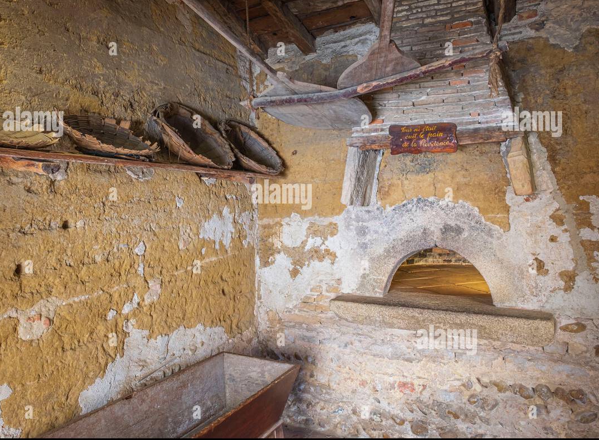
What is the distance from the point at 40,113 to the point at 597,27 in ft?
12.1

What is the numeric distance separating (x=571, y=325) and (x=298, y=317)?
217 centimetres

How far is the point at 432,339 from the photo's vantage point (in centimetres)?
322

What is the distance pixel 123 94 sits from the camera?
8.49ft

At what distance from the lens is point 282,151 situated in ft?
12.8

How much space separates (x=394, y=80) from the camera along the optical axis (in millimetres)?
2434

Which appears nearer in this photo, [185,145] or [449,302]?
[185,145]

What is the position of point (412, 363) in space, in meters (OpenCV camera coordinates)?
(0.95, 1.22, 3.34)

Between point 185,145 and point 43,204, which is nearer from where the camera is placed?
point 43,204

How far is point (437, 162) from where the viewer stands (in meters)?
3.32

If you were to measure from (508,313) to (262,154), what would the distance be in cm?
246

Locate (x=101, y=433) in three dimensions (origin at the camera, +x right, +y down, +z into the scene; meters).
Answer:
(-1.12, 1.20, 2.14)

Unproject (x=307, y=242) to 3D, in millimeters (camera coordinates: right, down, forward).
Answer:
(73, 221, 3769)

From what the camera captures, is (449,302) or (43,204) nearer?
(43,204)

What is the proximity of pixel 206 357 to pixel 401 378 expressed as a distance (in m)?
1.66

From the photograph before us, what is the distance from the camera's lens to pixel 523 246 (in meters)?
3.04

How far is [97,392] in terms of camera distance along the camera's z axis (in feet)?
7.56

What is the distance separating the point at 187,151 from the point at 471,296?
2.77 m

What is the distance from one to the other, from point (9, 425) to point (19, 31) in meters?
2.04

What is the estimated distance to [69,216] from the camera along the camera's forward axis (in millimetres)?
2207
